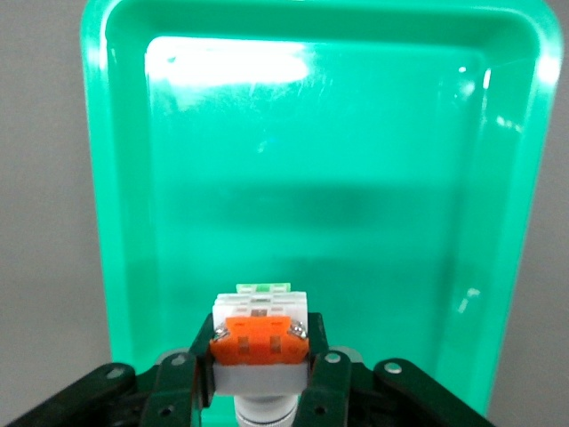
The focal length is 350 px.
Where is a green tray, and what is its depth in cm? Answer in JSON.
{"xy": [342, 149], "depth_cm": 22.6}
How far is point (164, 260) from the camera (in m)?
0.240
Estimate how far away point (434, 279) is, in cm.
24.9
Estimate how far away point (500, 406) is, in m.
0.280
